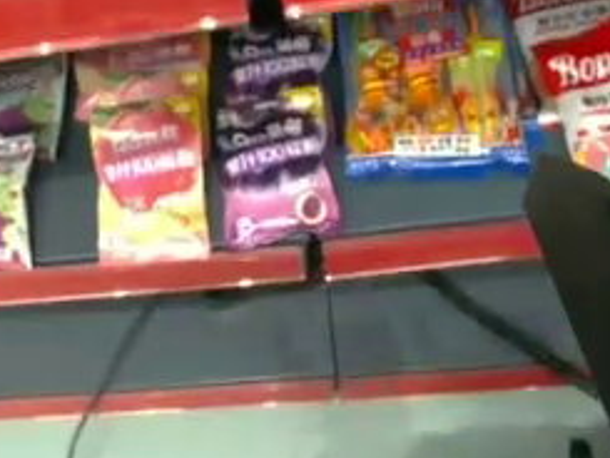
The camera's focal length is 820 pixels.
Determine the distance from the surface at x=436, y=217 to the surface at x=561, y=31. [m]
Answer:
0.212 metres
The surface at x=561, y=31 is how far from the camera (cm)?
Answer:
80.7 centimetres
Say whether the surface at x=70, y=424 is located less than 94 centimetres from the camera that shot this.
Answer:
No
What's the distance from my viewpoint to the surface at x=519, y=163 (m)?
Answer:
0.769 metres
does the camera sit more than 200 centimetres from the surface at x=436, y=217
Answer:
No
